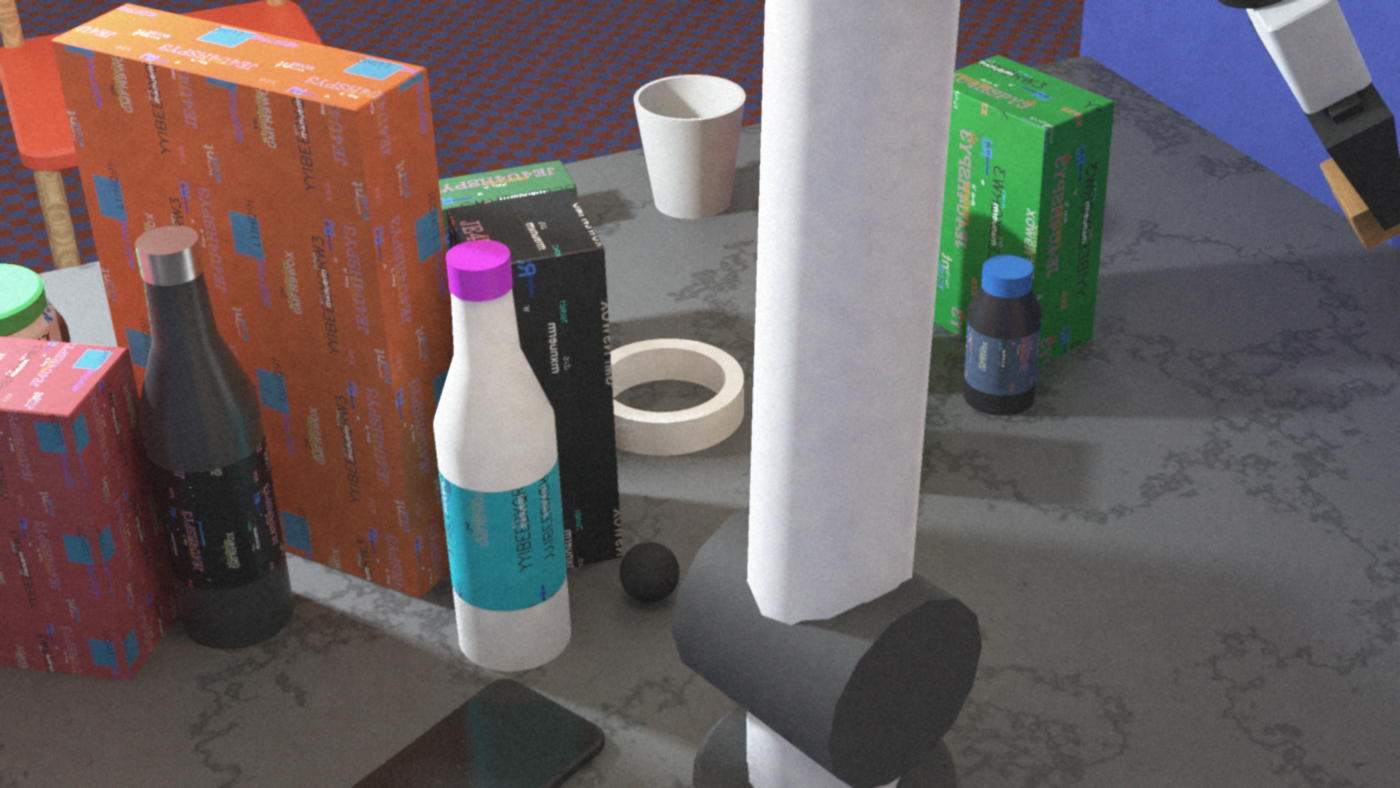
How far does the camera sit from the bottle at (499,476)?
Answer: That's 0.959 m.
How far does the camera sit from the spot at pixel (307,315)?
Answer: That's 1.010 m.
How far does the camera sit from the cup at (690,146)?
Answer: That's 1.413 m.
